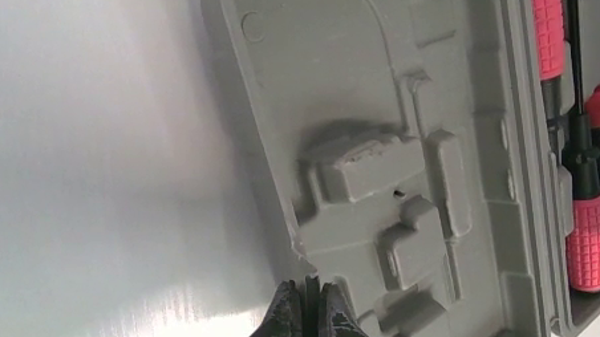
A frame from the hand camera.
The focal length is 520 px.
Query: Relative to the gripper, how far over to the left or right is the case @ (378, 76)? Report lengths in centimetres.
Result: Right: 2.4 centimetres
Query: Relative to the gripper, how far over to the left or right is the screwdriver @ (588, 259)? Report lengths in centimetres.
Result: Right: 14.2 centimetres
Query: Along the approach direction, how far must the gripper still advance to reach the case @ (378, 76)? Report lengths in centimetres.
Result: Roughly 8.1 centimetres
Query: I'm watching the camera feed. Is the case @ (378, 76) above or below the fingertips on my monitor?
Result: Above
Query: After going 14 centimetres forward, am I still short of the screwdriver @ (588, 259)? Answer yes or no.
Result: No
